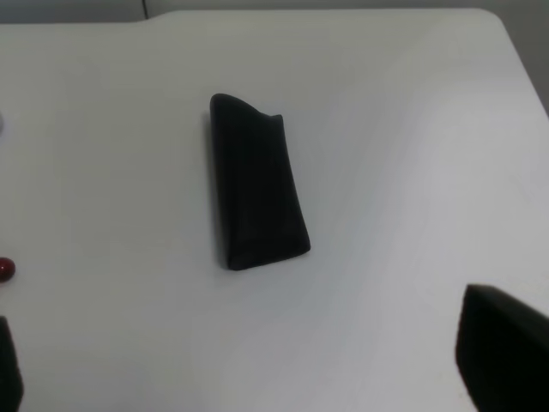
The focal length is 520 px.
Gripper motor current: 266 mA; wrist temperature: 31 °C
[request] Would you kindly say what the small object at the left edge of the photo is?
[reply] A small, round, dark red item, like a grape
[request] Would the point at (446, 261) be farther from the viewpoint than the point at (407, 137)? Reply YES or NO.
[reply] NO
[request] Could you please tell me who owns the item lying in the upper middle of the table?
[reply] I can't tell from the photo.
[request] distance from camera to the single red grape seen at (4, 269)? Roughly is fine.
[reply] around 38 cm
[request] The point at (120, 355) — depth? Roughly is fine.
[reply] around 36 cm
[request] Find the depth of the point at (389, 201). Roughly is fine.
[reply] around 44 cm
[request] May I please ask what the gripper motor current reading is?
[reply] The gripper motor current is 266 mA.
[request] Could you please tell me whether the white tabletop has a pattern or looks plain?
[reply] The white tabletop looks plain, with no pattern on it.
